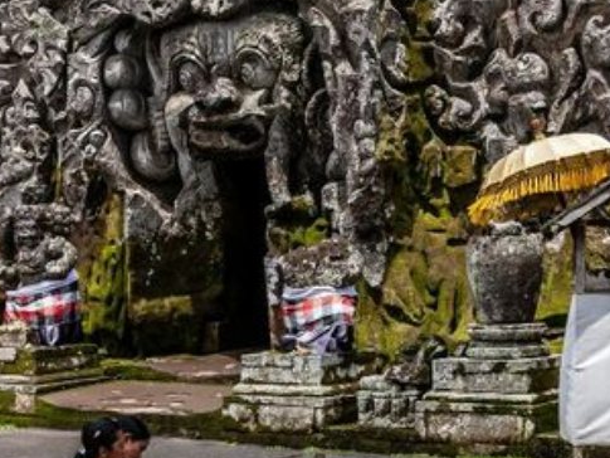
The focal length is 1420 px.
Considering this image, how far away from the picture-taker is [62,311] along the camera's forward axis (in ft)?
47.0

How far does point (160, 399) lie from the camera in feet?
44.3

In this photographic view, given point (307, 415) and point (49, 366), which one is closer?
point (307, 415)

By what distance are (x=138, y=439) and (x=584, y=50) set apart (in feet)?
29.2

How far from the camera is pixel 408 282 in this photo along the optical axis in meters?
14.9

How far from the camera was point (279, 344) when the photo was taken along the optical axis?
1226 centimetres

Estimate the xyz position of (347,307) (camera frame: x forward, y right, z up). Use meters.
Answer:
(12.19, 0.37, -0.67)

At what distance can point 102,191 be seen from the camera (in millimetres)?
17103

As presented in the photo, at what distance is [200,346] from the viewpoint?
1729cm

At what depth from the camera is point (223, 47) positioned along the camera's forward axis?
1629 centimetres

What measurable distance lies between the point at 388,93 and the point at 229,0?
7.46ft

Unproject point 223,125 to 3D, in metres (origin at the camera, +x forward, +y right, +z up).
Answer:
(16.15, -0.93, 1.18)

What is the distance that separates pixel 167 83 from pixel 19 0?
7.92ft

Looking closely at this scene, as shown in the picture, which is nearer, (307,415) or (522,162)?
(522,162)

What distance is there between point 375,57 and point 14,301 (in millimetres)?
4478

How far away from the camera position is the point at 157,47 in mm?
16915

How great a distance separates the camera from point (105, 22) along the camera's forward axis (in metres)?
16.8

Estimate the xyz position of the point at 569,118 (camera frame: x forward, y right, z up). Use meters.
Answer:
(14.04, 2.59, 1.08)

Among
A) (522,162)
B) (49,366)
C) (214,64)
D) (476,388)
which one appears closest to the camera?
(522,162)

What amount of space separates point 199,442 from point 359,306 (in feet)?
12.0

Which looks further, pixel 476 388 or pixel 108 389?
pixel 108 389

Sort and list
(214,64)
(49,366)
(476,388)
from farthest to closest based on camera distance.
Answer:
(214,64)
(49,366)
(476,388)

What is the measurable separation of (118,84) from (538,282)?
773 cm
